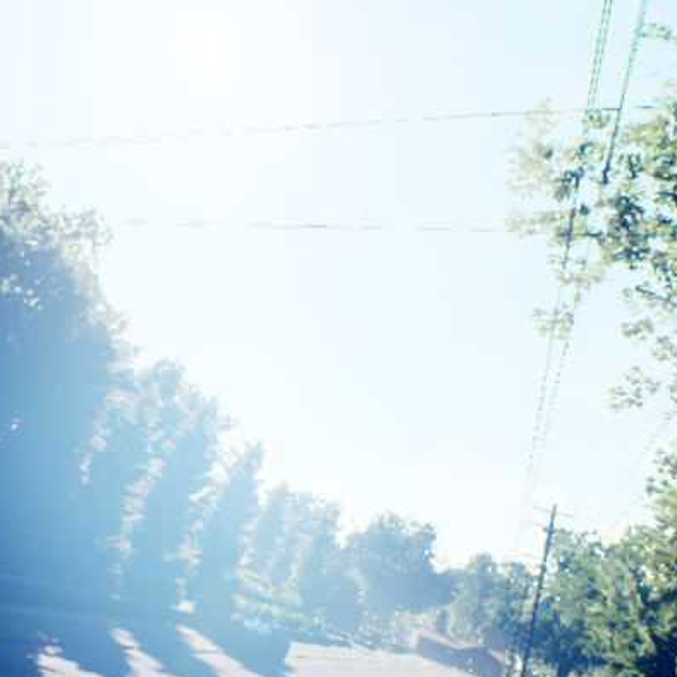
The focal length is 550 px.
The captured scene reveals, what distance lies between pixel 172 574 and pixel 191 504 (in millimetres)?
3345

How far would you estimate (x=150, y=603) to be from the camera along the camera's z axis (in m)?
21.5

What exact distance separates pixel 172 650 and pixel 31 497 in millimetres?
7265

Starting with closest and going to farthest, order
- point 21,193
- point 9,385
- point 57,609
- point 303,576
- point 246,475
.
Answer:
point 57,609
point 21,193
point 9,385
point 246,475
point 303,576

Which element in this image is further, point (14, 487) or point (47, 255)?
point (47, 255)

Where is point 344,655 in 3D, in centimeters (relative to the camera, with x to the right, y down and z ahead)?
(44, 2545, 4156)

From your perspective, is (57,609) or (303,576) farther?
(303,576)

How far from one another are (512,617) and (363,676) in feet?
154

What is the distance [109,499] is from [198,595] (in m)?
11.0

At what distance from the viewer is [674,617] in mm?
6530

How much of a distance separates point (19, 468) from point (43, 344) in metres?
5.61

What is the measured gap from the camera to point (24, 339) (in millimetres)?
19755

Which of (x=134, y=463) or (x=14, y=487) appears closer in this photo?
(x=14, y=487)

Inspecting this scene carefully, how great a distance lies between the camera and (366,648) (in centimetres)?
6585

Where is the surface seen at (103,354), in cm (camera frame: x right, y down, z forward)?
(-906, 66, 2013)

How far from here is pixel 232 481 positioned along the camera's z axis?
3092 cm

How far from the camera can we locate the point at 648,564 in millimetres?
6923

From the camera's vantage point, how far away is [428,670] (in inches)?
2669

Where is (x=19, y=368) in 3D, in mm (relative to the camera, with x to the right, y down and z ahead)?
(-13096, 1230, 20903)

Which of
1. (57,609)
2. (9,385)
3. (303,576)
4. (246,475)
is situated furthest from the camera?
(303,576)

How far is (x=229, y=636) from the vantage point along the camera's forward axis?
877 inches

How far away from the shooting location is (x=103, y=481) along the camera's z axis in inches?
796

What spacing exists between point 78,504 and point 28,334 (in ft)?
23.5
